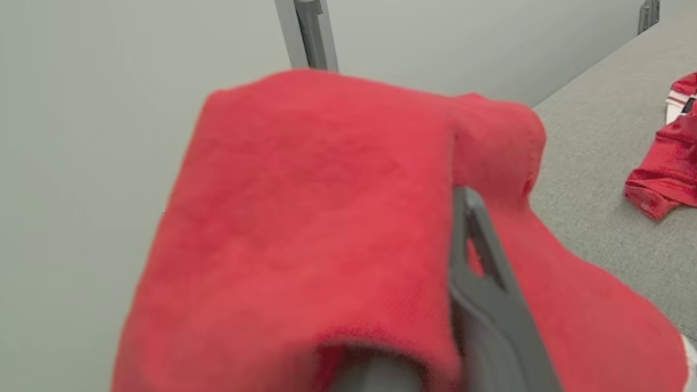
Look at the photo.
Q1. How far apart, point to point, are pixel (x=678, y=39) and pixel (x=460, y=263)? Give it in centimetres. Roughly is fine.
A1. About 86 cm.

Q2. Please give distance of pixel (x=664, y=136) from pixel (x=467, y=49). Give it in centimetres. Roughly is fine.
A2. About 52 cm.

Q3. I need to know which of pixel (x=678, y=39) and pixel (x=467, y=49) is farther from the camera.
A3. Pixel (x=467, y=49).

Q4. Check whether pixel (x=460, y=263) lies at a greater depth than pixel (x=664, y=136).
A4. No.

